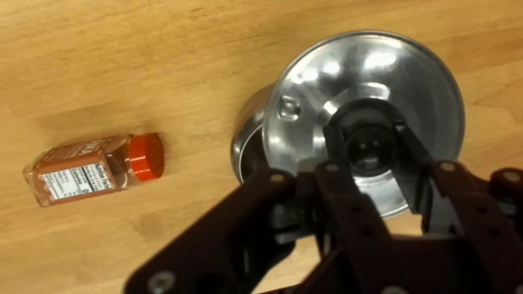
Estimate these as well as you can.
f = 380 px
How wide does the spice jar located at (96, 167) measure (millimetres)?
51 millimetres
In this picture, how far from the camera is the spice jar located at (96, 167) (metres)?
0.327 metres
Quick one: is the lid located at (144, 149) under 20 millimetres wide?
no
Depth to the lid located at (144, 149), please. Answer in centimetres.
33.5 centimetres
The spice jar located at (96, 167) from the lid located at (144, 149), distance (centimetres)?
4.2 centimetres
